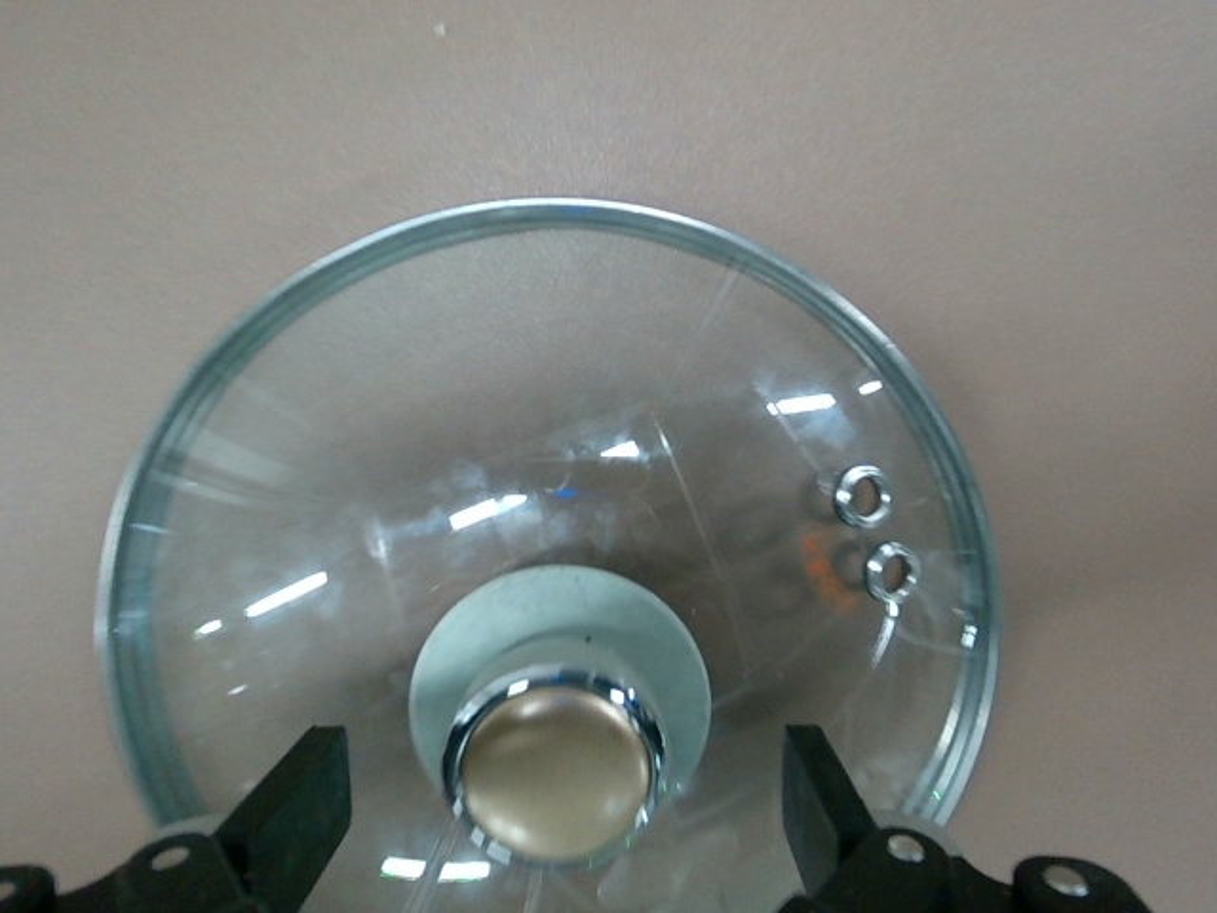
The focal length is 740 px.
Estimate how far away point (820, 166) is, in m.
0.188
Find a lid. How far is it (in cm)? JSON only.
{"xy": [590, 423], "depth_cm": 19.6}
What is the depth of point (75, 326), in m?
0.187
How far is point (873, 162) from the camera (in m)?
0.188
